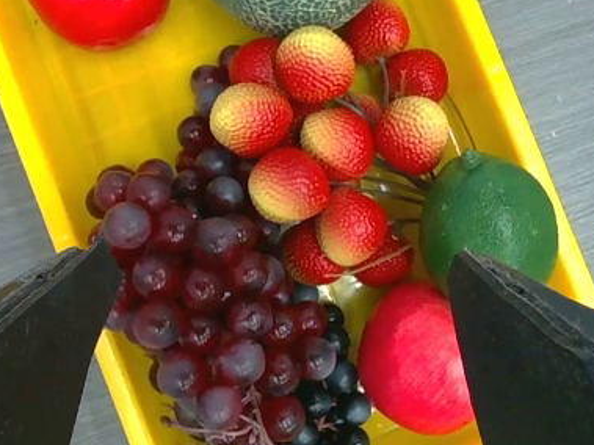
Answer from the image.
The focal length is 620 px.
Q: distance between point (82, 364) and point (155, 227)? Measure in meters. Digits only. 0.137
Q: distance between point (381, 367) and point (387, 47)? Measure in meters. Digits only. 0.169
Q: distance between point (503, 238) and point (281, 389)? Measure in meters. Digits only. 0.120
Which is the more distant of point (387, 47) and point (503, 238)? point (387, 47)
Of point (82, 364) and point (155, 227), which lies nearer to the camera? point (82, 364)
